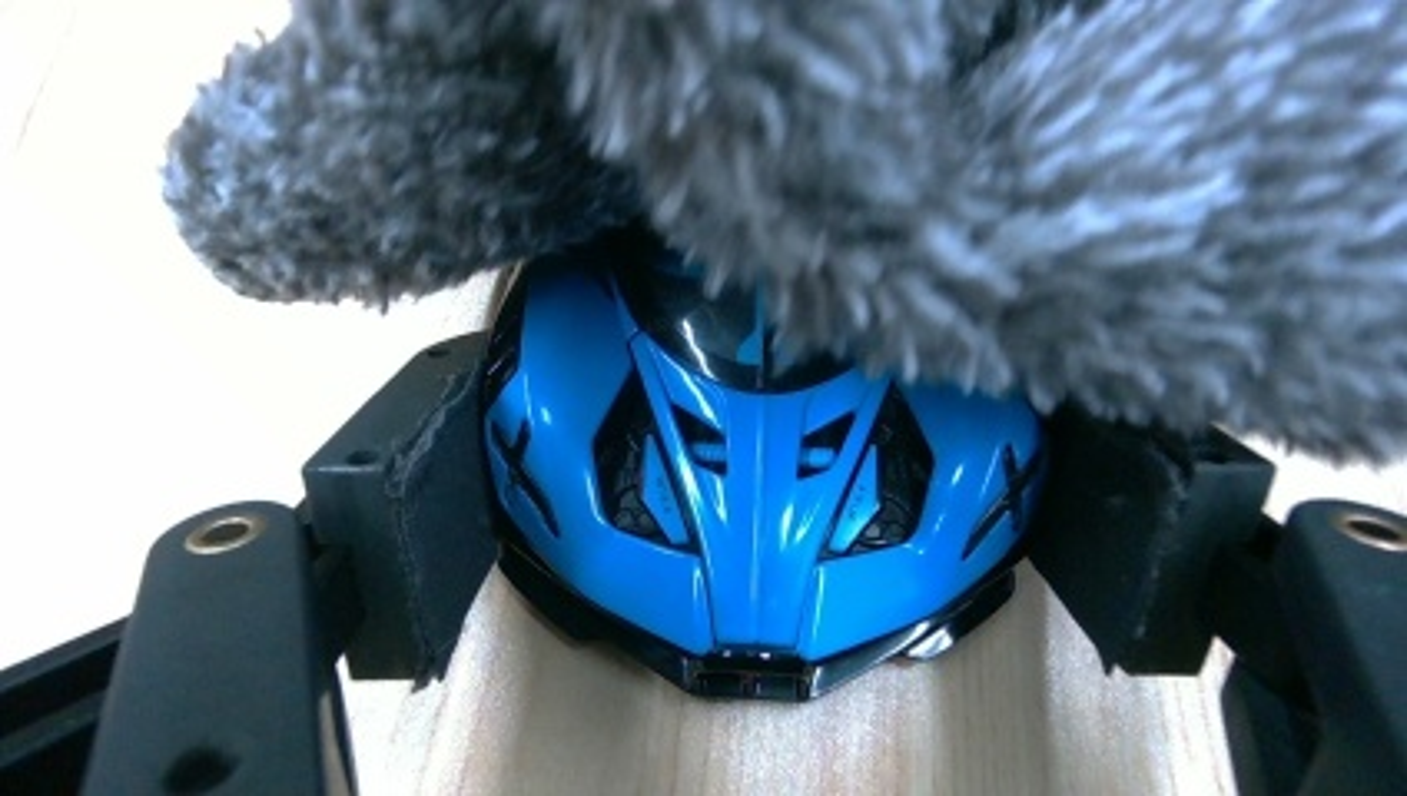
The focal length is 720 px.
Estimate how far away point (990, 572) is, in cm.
7.4
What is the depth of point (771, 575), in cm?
7.2
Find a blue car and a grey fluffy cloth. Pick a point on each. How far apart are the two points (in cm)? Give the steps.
Blue car: at (764, 505), depth ≈ 7.2 cm
Grey fluffy cloth: at (1166, 276), depth ≈ 5.2 cm
Difference in the image plane ≈ 3.4 cm
Depth difference = 7.2 − 5.2 = 2.0 cm
Total distance = √(difference in the image plane² + depth difference²) = √(3.4² + 2.0²) = 3.9 cm
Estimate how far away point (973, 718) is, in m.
0.091
